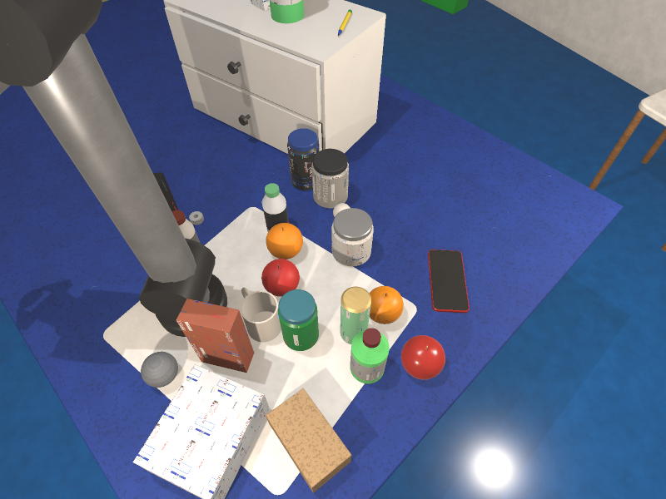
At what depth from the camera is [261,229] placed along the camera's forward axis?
1029 millimetres

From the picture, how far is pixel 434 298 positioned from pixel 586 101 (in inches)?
82.52

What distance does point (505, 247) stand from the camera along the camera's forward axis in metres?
0.998

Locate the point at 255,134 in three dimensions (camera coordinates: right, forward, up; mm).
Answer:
(-209, 1199, 312)

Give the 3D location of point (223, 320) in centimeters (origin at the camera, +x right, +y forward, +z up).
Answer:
(-17.3, 69.9, -11.2)

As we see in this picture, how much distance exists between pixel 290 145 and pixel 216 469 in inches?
26.29

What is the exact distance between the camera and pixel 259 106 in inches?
43.57

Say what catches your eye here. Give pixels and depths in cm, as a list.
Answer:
- bottle (369, 355): 73.3 cm
- jar (302, 157): 101.2 cm
- box (309, 439): 70.3 cm

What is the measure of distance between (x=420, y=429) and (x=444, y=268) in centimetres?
34.3

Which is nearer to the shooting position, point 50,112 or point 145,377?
point 50,112

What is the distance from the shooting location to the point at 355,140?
1.209m

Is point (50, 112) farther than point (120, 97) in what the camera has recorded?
No

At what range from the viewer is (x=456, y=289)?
92.3 centimetres

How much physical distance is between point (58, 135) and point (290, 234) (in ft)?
1.589

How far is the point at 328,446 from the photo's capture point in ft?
2.286

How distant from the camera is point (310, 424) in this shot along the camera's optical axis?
71.6 centimetres

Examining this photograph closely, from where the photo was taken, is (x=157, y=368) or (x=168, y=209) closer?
(x=168, y=209)

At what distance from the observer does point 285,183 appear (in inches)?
44.12
